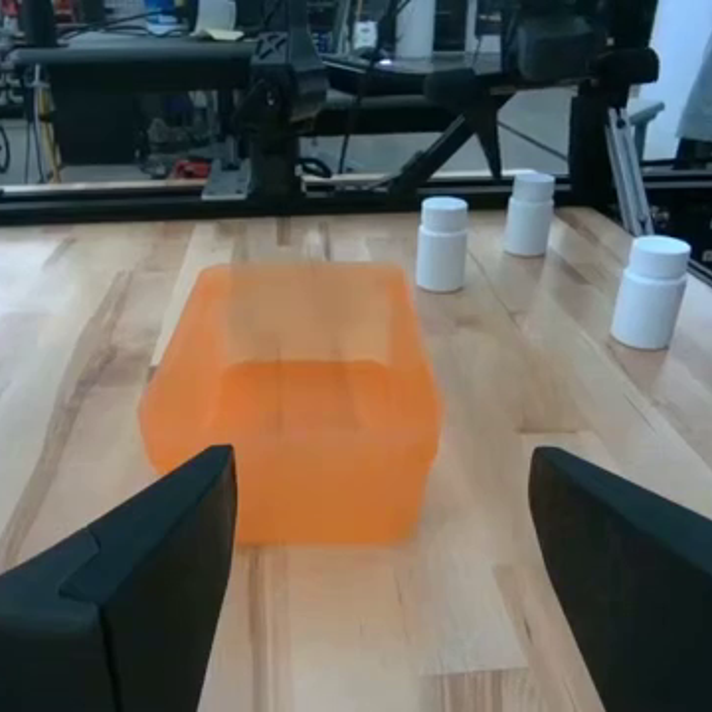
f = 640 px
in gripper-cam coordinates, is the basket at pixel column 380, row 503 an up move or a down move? down
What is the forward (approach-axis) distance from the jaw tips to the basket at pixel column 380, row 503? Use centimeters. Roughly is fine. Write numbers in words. fifteen centimetres
